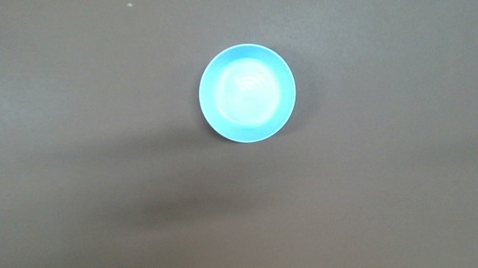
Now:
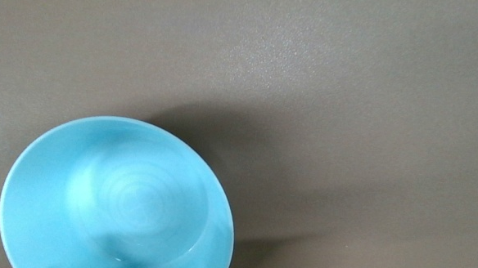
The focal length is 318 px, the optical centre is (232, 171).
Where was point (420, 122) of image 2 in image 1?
[380, 57]
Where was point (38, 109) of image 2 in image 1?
[206, 43]
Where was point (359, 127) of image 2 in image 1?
[352, 58]
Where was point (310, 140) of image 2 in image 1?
[330, 64]
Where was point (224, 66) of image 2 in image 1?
[294, 27]
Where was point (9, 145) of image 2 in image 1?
[190, 61]
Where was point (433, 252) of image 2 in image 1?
[385, 121]
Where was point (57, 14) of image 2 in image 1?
[222, 0]
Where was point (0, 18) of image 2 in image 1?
[196, 1]
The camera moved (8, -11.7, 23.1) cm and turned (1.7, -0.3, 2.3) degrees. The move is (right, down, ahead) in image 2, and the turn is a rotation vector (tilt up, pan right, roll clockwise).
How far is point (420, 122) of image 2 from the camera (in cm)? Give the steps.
In image 1: (380, 57)
Lens distortion: small
Corrected for the turn = (380, 57) rotated by (-1.7, 0.3, -2.3) degrees = (376, 61)
Parallax in y = 61 - 122 = -61 px
Pixels from centre = 61 - 171 = -110 px
Depth = (focal length * move down - pixels from centre * move ahead) / parallax = (318 * (-11.7) - (-110) * 23.1) / (-61) = (-3720.6 - (-2541)) / (-61) = -1179.6 / (-61) = 19.3 cm
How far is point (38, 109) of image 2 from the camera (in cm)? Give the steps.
In image 1: (206, 43)
Lens distortion: small
Corrected for the turn = (206, 43) rotated by (-1.7, 0.3, -2.3) degrees = (203, 55)
Parallax in x = 203 - 38 = 165 px
Pixels from centre = 203 - 232 = -29 px
Depth = (focal length * move right - pixels from centre * move ahead) / parallax = (318 * 8 - (-29) * 23.1) / 165 = (2544 - (-669.9)) / 165 = 3213.9 / 165 = 19.5 cm
